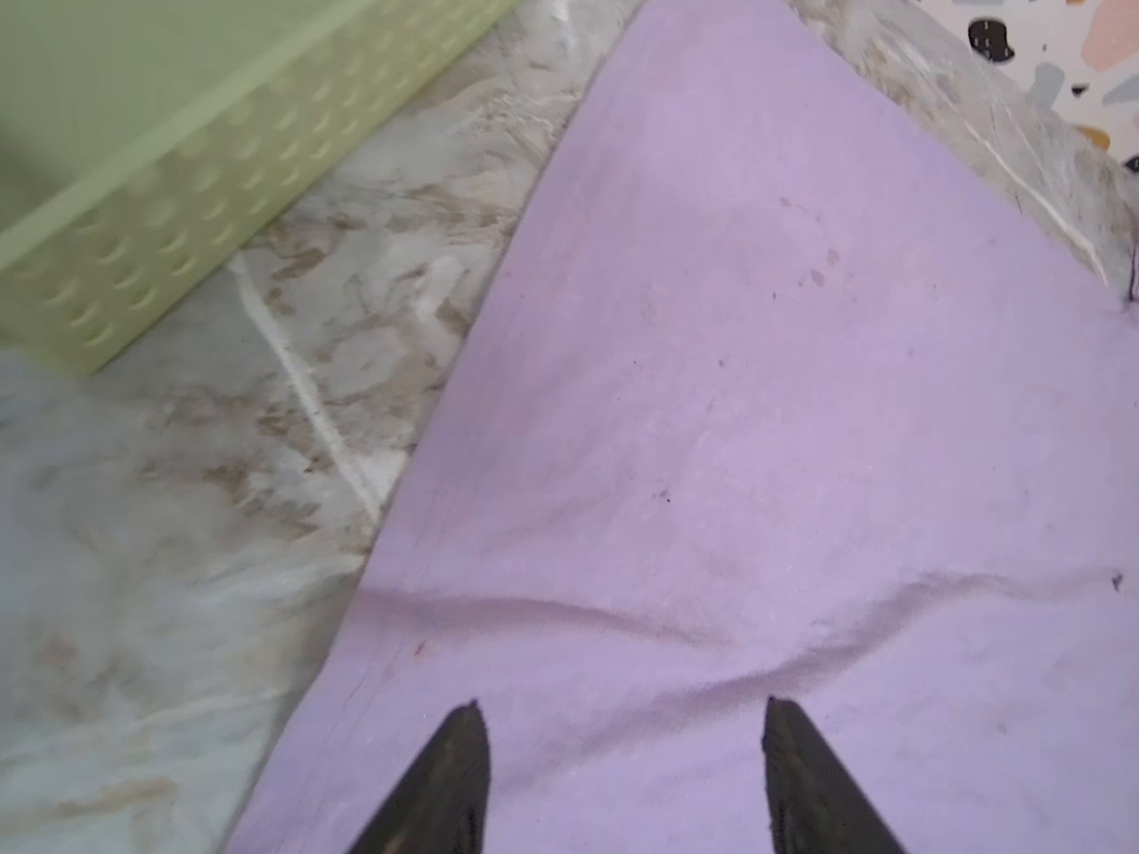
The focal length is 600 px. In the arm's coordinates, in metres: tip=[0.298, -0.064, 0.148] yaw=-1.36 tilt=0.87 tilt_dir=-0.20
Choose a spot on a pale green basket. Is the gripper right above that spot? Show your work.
Pale green basket: pixel (102, 36)
Where the gripper would land: (459, 669)
Gap right in the image ≈ -0.140 m
Gap up in the image ≈ 0.199 m
Image right, in the arm's axes = (cos(yaw), sin(yaw)) = (cos(-1.36), sin(-1.36)) = (0.209, -0.978)
Image up, in the arm's axes = (-sin(yaw), cos(yaw)) = (0.978, 0.209)
Move = gap right × image right + gap up × image up = -0.140 × (0.209, -0.978) + 0.199 × (0.978, 0.209) = (0.165, 0.179) m
Goal = tip + move = (0.298, -0.064) + (0.165, 0.179) = (0.463, 0.115) m
Length of the move = √(0.165² + 0.179²) = 0.243 m
Lined up (within 0.02 m)? 0.243 ≥ 0.02, so no
